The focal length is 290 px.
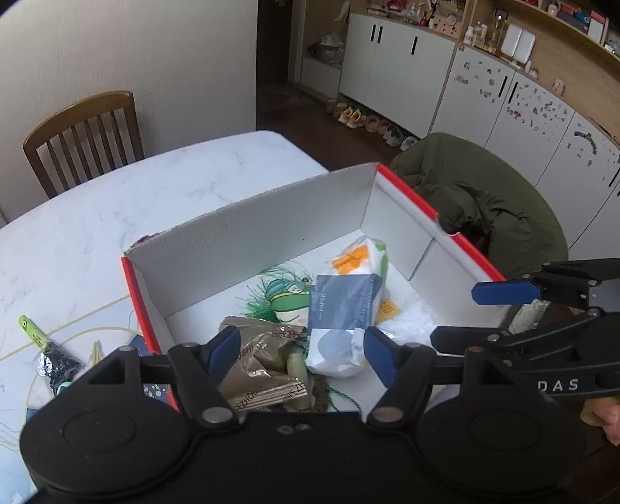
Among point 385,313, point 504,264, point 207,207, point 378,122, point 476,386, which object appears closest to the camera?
point 476,386

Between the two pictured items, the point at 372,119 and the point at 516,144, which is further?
the point at 372,119

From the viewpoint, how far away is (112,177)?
0.427m

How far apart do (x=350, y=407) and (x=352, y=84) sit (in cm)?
251.7

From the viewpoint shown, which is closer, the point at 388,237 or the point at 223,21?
the point at 388,237

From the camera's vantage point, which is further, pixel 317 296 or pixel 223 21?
pixel 223 21

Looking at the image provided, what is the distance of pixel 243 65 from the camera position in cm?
100.5

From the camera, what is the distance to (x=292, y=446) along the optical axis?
5.1 centimetres

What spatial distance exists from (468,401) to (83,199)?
1.846 feet

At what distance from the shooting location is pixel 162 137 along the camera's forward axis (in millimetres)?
1040

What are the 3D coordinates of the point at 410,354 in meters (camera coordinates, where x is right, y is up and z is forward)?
(0.039, -0.033, 0.099)

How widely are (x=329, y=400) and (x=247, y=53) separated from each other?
50.13 inches

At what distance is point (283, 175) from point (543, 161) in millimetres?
1578

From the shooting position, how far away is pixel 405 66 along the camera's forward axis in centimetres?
159.3

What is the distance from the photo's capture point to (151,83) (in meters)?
0.835

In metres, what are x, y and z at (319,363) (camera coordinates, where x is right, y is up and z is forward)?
(0.012, -0.079, 0.220)

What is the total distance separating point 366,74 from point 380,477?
2485 mm

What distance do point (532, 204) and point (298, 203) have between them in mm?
550

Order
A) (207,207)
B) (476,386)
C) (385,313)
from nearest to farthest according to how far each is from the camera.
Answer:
(476,386) < (385,313) < (207,207)

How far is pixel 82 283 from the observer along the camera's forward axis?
0.297 m

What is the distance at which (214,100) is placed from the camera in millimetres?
1062

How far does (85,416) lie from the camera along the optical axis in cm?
4.6

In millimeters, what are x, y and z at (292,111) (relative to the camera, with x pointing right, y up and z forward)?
(-112, 1363, 2315)
